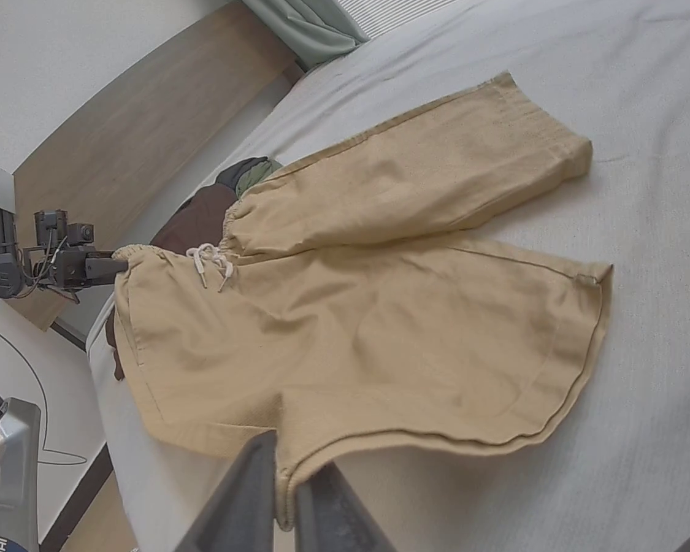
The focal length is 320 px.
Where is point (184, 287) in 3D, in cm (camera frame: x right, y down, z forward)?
(-17.1, 1.3, 31.2)

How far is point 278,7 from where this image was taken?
99.7 centimetres

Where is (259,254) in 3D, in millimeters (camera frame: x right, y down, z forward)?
(-101, -25, 365)

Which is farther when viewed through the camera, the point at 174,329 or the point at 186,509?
the point at 174,329

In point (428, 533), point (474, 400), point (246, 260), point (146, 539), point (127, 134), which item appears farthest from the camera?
point (127, 134)

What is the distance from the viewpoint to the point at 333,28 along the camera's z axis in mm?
1084

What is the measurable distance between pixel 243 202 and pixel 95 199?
2.148 ft

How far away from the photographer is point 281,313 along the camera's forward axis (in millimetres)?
292

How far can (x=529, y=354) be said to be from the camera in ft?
0.562

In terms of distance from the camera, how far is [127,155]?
2.708 feet

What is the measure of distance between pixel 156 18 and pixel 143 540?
148.5 cm

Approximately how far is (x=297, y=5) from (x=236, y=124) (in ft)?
1.786

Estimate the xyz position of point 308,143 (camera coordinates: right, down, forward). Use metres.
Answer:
(-0.067, -0.264, 0.604)

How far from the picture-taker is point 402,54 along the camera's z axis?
26.93 inches

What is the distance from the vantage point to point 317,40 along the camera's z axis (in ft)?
3.607

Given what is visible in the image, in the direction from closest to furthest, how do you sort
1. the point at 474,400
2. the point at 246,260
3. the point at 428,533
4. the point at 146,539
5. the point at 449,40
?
the point at 428,533
the point at 474,400
the point at 146,539
the point at 246,260
the point at 449,40

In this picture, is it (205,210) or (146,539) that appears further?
(205,210)

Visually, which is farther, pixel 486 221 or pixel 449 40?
pixel 449 40

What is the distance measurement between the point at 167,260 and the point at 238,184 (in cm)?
30.7

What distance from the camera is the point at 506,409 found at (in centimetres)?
15.5

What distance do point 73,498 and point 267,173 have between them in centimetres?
135.1

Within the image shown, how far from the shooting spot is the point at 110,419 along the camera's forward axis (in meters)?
0.379

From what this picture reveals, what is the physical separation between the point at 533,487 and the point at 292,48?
149.3 cm
